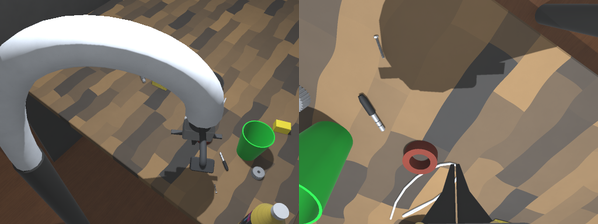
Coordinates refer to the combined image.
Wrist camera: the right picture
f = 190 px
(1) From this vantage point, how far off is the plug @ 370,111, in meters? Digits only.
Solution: 0.249
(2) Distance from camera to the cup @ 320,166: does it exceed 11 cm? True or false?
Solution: True.
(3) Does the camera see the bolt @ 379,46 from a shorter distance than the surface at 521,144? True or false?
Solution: True.
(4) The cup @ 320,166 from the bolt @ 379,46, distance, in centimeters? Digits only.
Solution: 14.9
